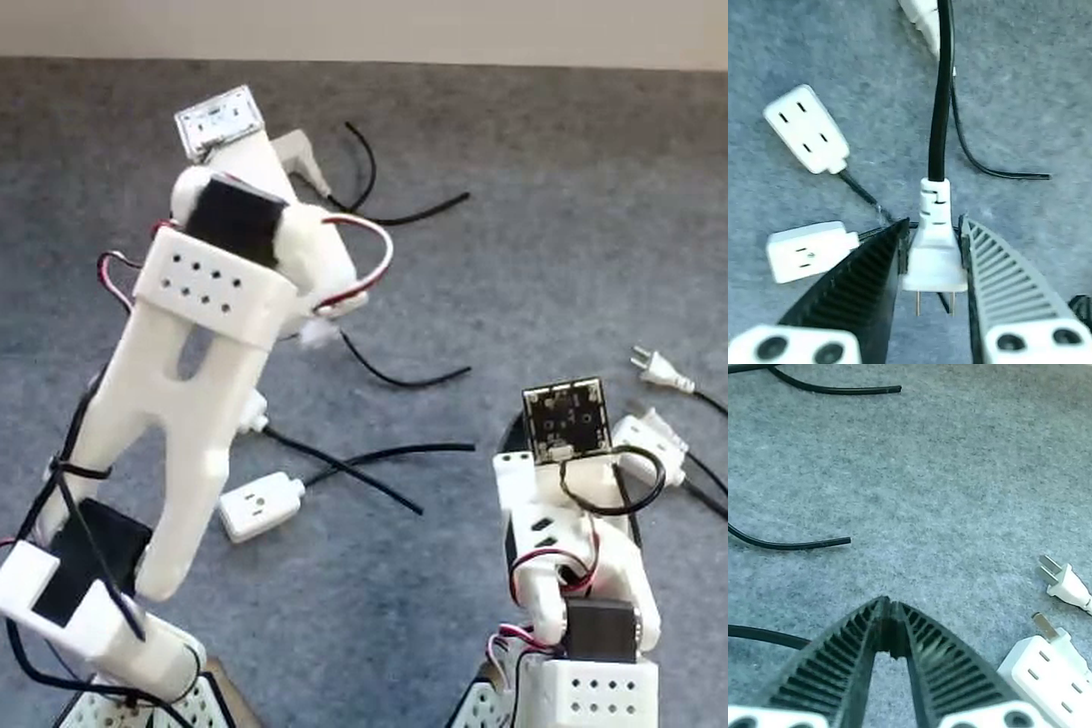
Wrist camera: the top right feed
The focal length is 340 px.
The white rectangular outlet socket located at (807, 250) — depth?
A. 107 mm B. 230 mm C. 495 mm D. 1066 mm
B
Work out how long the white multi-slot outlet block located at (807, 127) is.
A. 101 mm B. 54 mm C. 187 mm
B
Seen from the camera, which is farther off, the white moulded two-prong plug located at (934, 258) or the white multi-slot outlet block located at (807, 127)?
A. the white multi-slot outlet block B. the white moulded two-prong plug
A
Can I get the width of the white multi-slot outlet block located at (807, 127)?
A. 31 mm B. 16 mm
A
